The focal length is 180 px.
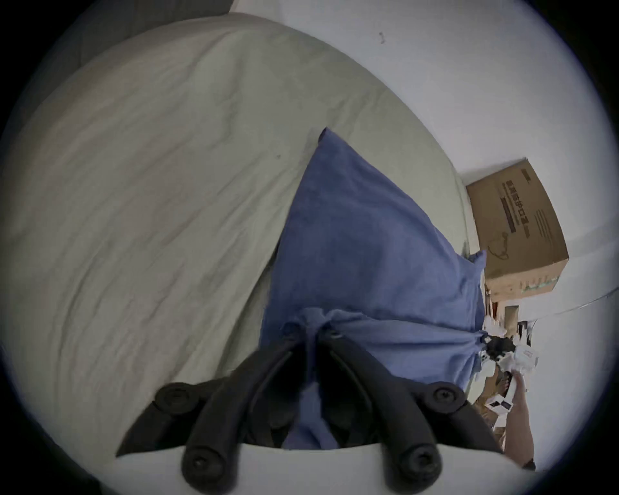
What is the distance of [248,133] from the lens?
0.13 m

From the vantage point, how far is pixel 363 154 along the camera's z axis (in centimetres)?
21.2

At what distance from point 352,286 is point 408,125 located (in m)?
0.55

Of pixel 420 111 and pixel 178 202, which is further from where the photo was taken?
pixel 420 111

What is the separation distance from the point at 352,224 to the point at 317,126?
0.12 m

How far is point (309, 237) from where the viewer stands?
0.14m

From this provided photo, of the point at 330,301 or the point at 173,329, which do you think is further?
the point at 330,301

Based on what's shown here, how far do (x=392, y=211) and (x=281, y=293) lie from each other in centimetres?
15.3

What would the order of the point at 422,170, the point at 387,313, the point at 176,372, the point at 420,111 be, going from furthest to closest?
the point at 420,111
the point at 422,170
the point at 387,313
the point at 176,372

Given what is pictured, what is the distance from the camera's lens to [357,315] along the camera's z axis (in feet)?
0.48

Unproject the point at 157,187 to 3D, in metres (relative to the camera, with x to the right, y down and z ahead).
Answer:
(-0.100, -0.040, 0.088)

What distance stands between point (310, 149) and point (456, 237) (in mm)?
423

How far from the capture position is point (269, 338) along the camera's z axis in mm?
107

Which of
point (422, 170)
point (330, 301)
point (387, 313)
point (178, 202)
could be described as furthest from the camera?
point (422, 170)

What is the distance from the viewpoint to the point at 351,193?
0.17m

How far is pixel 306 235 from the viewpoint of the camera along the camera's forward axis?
0.462 feet

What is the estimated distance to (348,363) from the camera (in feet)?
0.21

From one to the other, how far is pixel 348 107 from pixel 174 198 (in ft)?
0.95

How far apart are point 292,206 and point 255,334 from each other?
0.10 meters

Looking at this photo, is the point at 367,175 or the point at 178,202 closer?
the point at 178,202

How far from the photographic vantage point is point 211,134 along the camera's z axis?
0.12 m

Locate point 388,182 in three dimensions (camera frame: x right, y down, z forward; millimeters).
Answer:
(93, -78, 196)

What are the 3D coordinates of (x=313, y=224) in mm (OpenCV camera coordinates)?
(3, -19, 147)
